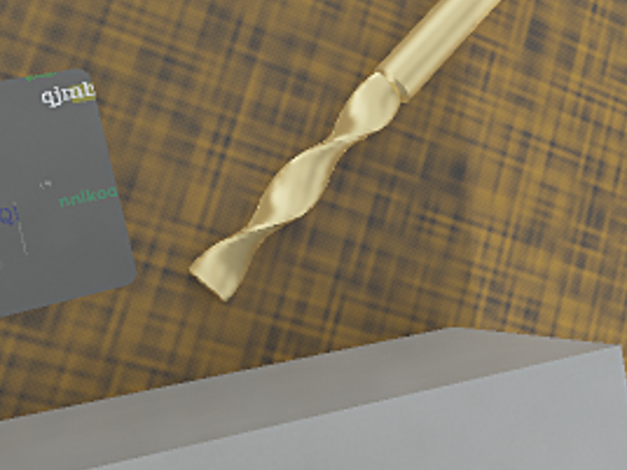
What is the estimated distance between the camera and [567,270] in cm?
26.9

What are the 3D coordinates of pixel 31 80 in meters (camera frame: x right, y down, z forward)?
(-0.067, -0.037, 0.230)

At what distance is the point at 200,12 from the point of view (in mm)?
243

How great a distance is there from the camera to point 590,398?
0.180 m

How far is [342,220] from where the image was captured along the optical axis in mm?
251

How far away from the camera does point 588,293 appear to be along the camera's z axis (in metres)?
0.271

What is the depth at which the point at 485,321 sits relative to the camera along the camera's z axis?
0.261m

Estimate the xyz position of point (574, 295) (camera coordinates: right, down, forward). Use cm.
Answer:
(7.6, 1.8, 27.0)

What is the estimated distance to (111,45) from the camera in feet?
0.775

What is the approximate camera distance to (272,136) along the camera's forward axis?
24.7 cm

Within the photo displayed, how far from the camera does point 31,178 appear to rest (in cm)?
22.9
